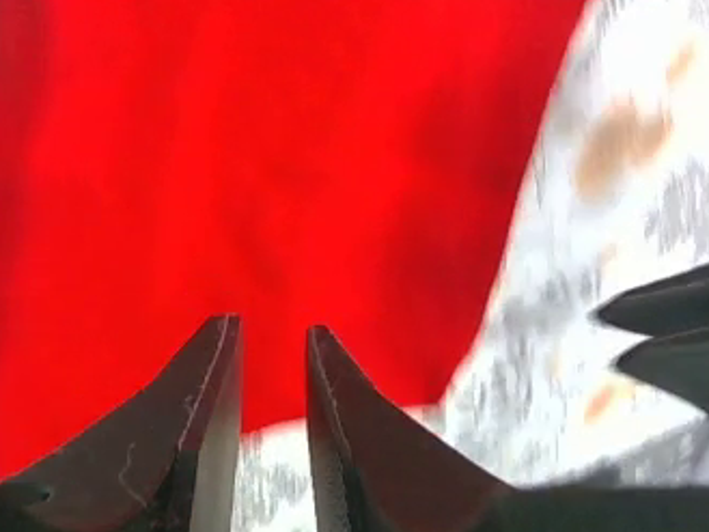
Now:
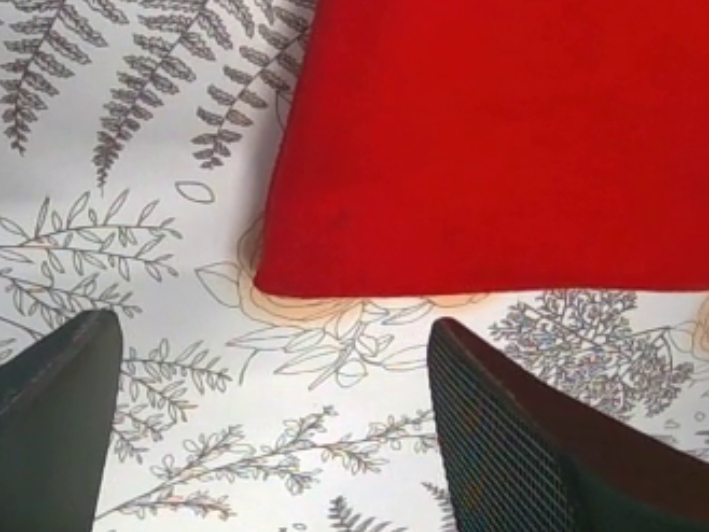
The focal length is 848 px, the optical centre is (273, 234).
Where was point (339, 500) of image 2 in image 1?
out of view
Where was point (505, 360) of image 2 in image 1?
on the gripper
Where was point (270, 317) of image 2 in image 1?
out of view
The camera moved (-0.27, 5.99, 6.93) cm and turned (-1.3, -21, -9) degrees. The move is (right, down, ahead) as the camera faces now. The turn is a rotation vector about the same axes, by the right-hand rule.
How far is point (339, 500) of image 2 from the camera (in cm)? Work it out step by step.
Same point in image 1: out of view, so can't triangulate
Depth ≈ 25.6 cm
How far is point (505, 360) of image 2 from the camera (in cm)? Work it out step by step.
Same point in image 1: it moves with the camera, so can't triangulate
Depth ≈ 11.7 cm
